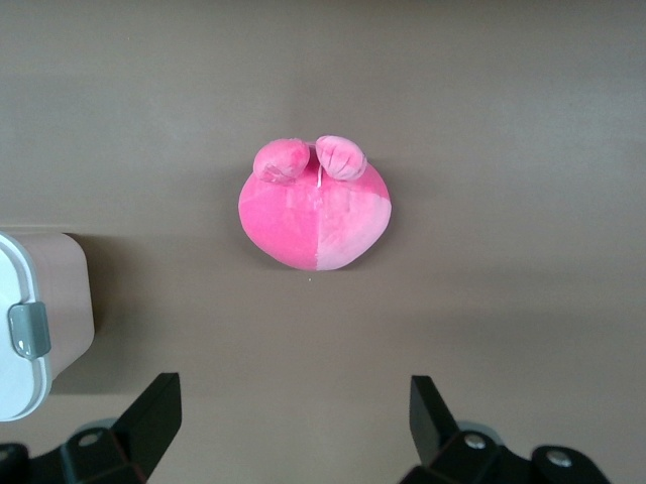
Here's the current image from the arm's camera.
Q: For a two-finger grasp, how wide is the toy?
(a) 11.5 cm
(b) 18.7 cm
A: (b) 18.7 cm
Q: So how far is the toy located at (315, 202) from the lid located at (25, 377)?
(a) 40.3 cm
(b) 65.9 cm
A: (a) 40.3 cm
